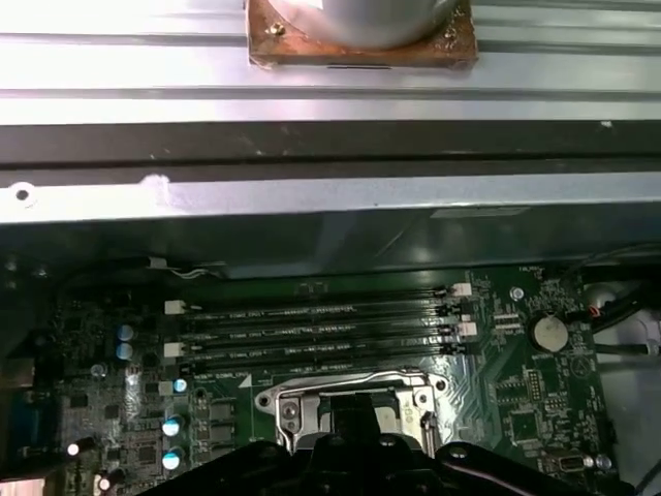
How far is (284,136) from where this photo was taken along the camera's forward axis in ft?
0.257

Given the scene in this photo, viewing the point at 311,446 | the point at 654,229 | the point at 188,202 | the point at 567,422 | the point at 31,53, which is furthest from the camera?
the point at 31,53

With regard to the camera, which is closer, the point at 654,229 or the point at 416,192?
the point at 416,192

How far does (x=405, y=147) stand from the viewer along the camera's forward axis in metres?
0.081

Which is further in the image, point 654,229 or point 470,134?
point 654,229

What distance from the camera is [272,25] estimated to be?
268 millimetres

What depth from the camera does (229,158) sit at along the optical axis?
0.253ft

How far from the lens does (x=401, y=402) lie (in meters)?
0.210

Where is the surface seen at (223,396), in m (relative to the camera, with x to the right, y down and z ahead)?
(-0.053, 0.073, 0.208)

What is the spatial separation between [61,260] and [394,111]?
8.39 inches

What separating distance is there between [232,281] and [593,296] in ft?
0.725

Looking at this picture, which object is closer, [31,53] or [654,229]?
[654,229]

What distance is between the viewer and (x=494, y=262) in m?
0.225

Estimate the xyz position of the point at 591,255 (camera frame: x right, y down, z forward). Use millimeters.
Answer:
(144, 2, 222)

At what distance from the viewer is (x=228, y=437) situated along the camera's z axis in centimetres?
19.8

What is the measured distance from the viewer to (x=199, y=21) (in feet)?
0.897

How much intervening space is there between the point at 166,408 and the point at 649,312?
29.4cm

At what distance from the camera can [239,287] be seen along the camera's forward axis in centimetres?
22.0

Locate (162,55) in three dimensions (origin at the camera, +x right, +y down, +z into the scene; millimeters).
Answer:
(-108, -128, 264)

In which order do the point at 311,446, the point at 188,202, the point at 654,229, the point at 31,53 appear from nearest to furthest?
1. the point at 188,202
2. the point at 311,446
3. the point at 654,229
4. the point at 31,53

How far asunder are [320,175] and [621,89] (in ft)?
1.062

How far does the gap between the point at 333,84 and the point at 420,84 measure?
0.061 m

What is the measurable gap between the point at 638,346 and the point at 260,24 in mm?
317
